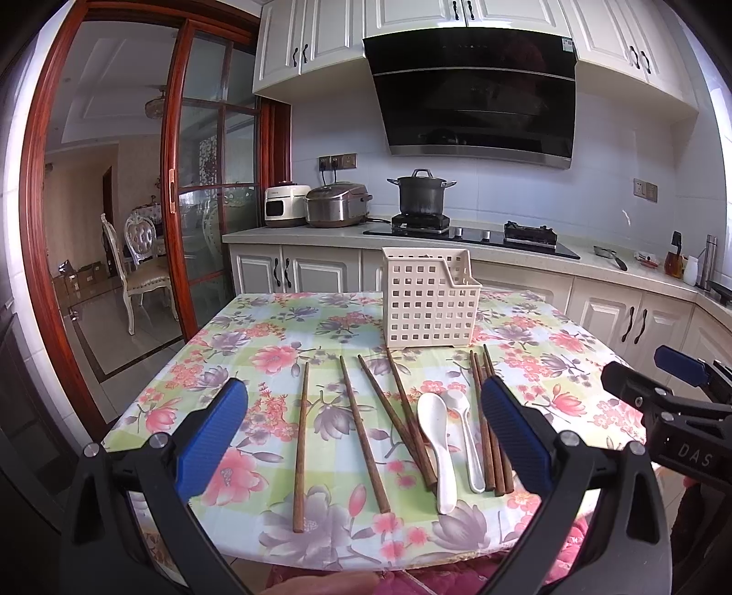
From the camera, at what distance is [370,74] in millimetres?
1087

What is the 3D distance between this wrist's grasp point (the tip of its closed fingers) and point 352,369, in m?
0.272

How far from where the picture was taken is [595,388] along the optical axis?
0.993ft

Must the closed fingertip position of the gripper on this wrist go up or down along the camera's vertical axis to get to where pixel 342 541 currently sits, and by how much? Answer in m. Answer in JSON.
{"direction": "down", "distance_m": 0.154}

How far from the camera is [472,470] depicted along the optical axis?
22.0 centimetres

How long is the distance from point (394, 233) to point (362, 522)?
3.127 ft

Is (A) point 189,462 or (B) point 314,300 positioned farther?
(B) point 314,300

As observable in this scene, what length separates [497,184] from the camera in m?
1.212

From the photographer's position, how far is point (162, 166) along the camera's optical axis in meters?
0.998

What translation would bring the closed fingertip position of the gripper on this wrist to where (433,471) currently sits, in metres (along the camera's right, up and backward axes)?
(0.063, -0.123, -0.091)

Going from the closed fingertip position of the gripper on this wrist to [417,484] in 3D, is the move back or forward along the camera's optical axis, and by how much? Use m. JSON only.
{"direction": "forward", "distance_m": 0.084}

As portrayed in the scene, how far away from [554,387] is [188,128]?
1.751 m

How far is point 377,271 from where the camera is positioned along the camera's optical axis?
1019mm

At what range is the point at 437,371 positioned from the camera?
38.6 cm

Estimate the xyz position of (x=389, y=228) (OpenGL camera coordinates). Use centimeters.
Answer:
(10.8, 31.9, -120.3)

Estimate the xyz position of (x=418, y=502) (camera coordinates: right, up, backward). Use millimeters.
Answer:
(47, -174, -196)

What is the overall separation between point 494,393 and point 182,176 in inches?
62.48

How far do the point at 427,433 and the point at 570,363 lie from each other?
0.306 meters

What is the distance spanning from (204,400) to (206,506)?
164 mm

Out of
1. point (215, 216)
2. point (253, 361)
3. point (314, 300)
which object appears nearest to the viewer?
point (253, 361)

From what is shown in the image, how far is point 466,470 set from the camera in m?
0.224

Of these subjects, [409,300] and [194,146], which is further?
[194,146]

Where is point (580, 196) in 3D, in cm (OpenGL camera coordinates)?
(107.2, 51.9, -102.5)

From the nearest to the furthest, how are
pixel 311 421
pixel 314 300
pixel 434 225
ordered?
pixel 311 421 → pixel 314 300 → pixel 434 225

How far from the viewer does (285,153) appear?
1616mm

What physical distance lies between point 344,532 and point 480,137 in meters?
1.397
